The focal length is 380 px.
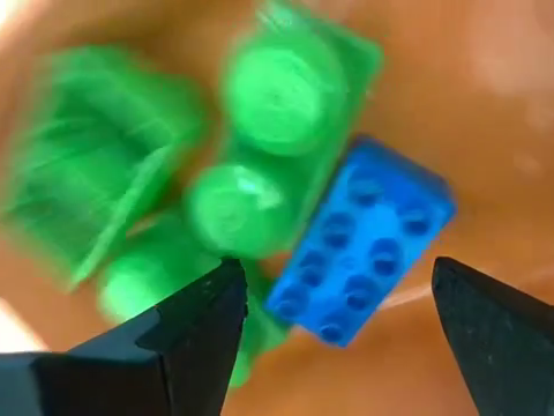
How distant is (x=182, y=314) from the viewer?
0.240 feet

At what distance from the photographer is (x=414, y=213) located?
0.098m

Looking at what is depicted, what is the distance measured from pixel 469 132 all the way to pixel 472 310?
5.2 cm

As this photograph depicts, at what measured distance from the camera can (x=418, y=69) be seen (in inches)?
4.00

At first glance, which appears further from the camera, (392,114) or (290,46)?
(392,114)

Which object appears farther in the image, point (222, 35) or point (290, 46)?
point (222, 35)

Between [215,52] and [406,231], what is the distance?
8.0 cm

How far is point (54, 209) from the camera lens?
11.9 cm

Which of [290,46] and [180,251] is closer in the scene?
[290,46]

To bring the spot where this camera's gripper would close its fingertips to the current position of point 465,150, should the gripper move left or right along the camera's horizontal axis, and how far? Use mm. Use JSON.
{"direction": "right", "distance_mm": 34}

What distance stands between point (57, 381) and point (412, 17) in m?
0.107

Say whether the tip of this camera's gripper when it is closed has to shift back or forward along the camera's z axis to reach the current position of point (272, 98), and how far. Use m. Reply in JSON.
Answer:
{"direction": "back", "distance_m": 0.018}

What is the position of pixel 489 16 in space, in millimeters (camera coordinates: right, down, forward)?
(55, -49, 91)

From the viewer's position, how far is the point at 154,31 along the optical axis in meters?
0.124

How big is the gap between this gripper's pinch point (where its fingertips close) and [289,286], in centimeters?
1.9

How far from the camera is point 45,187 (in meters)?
0.117

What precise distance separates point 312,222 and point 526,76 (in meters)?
0.070

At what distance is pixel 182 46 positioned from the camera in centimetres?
12.3

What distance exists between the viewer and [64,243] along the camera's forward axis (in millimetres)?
120

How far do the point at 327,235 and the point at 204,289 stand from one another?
0.039m

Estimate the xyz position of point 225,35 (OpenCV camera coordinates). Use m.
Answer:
(-0.015, -0.053, 0.116)

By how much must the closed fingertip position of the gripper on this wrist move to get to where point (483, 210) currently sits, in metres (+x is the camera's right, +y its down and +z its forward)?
(0.042, -0.019, 0.001)

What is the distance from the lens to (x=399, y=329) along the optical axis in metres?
0.138

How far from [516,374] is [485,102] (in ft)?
0.232

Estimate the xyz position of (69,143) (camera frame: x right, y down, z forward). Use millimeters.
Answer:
(-58, -18, 112)
